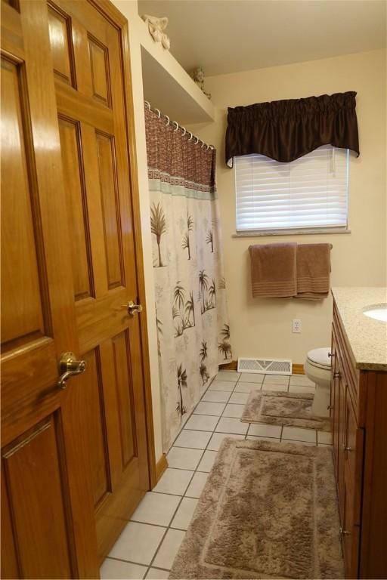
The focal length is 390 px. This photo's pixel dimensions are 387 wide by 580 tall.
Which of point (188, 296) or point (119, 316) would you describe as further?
point (188, 296)

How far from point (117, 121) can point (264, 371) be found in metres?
2.40

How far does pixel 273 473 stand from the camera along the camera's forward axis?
1.96m

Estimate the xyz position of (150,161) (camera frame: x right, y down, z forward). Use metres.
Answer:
(-0.22, -0.65, 1.95)

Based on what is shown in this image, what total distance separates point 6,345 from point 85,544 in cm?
68

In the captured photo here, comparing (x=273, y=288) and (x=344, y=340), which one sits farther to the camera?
(x=273, y=288)

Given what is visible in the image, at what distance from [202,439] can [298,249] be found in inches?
63.8

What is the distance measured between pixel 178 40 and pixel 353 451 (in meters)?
2.54

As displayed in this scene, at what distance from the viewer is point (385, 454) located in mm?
1080

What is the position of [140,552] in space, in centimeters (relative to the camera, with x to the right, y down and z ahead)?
(-21, 104, 153)

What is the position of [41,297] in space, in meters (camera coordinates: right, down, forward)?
(-0.36, 0.02, 0.92)

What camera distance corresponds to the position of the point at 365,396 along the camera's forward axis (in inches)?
42.2

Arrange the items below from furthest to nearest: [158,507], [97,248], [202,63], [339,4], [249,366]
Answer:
[249,366], [202,63], [339,4], [158,507], [97,248]

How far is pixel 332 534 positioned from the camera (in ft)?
5.12

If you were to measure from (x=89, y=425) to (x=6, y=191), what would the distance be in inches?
35.1

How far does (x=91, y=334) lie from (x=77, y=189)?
50 centimetres

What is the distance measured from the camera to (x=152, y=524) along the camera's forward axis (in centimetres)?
167

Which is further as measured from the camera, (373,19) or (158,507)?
(373,19)

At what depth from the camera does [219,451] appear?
2168mm

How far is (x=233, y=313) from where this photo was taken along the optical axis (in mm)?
3389

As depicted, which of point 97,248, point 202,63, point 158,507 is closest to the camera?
point 97,248

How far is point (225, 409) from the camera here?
2680 mm

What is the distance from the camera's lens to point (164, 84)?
2.30 meters
